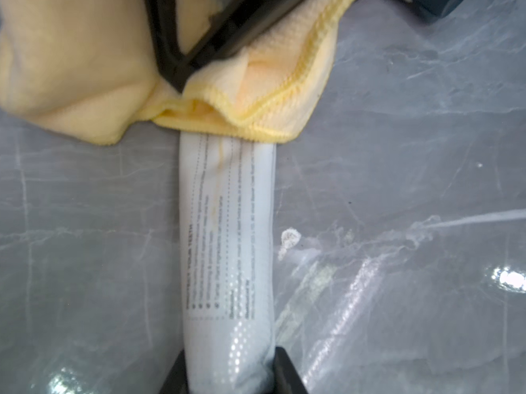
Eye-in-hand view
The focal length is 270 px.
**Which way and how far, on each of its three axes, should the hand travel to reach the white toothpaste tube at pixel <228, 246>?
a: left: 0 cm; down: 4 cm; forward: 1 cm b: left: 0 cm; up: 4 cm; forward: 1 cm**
b: left: 0 cm; up: 4 cm; forward: 1 cm

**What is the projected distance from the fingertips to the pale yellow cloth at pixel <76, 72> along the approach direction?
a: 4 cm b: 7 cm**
a: 4 cm

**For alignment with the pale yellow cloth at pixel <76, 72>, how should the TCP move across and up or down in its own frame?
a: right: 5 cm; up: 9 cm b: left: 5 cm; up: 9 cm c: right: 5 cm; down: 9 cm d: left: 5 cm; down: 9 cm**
b: left: 5 cm; up: 9 cm

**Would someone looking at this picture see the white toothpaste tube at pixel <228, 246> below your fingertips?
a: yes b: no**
b: no

